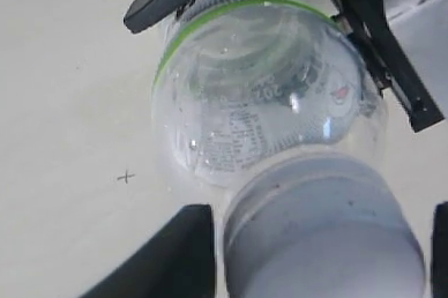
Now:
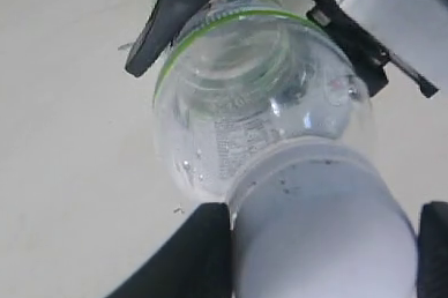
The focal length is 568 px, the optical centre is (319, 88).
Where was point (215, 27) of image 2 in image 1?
[242, 6]
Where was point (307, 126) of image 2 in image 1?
[326, 136]
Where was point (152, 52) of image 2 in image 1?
[159, 12]
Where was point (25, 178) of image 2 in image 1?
out of view
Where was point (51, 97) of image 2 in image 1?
[25, 25]
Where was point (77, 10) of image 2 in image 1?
out of view
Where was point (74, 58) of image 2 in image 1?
out of view
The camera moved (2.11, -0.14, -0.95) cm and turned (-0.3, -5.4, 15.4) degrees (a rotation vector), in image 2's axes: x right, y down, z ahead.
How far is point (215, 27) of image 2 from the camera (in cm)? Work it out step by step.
Match in image 1: (242, 6)
Lens distortion: small
Without the rotation = (242, 6) rotated by (0.3, 5.4, -15.4) degrees = (276, 20)
Parallax in x = 276 - 215 = 61 px
Pixels from centre = 276 - 319 = -43 px
Depth = (focal length × move right - pixels from centre × move ahead) / parallax = (568 × 2.11 - (-43) × (-0.95)) / 61 = (1198.48 - 40.85) / 61 = 1157.63 / 61 = 19.0 cm
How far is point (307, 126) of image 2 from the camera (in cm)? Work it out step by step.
Match in image 1: (326, 136)
Lens distortion: small
Without the rotation = (326, 136) rotated by (0.3, 5.4, -15.4) degrees = (391, 123)
Parallax in x = 391 - 307 = 84 px
Pixels from centre = 391 - 319 = 72 px
Depth = (focal length × move right - pixels from centre × move ahead) / parallax = (568 × 2.11 - 72 × (-0.95)) / 84 = (1198.48 - (-68.4)) / 84 = 1266.88 / 84 = 15.1 cm
